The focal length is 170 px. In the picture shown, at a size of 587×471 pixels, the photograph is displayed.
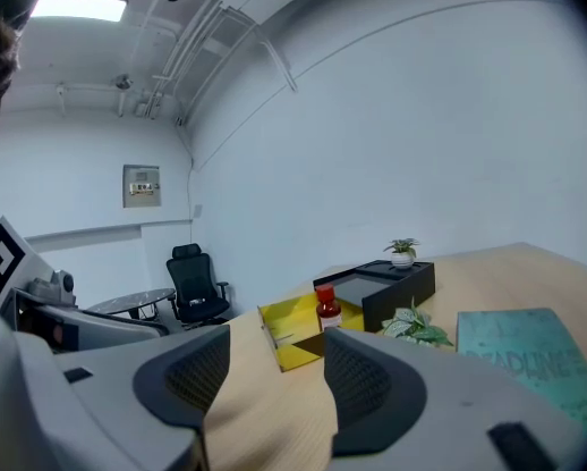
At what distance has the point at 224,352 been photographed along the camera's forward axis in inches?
3.13

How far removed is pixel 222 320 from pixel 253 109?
8.062 feet

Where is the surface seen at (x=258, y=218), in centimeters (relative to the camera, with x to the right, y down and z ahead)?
(-29.4, -14.8, 143.8)

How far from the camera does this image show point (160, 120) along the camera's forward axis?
184.1 centimetres

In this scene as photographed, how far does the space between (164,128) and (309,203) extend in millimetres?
2540

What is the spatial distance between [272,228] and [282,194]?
0.28 metres

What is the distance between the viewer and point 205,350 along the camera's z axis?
62 millimetres

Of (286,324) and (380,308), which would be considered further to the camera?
(286,324)

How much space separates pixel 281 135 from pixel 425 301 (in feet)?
4.31

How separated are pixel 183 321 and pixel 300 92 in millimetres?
2195

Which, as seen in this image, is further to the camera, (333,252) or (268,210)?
(268,210)

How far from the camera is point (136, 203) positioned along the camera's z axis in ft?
5.13

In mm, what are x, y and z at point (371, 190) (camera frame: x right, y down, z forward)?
(427, -249, 897)

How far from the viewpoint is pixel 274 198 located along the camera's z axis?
1.31 metres

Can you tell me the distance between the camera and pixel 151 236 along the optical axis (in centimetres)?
168.2

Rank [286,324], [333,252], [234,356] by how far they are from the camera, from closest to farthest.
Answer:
[234,356] < [286,324] < [333,252]

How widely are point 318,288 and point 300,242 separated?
904mm

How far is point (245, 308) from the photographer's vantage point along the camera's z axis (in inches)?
67.50

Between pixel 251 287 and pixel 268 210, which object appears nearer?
pixel 268 210

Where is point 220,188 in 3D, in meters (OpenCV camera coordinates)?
(-0.800, -0.524, 1.757)

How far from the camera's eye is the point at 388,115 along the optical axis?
775 mm

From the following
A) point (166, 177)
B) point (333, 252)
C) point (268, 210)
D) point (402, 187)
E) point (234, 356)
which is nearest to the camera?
point (234, 356)

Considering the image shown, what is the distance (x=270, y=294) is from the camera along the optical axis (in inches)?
57.10
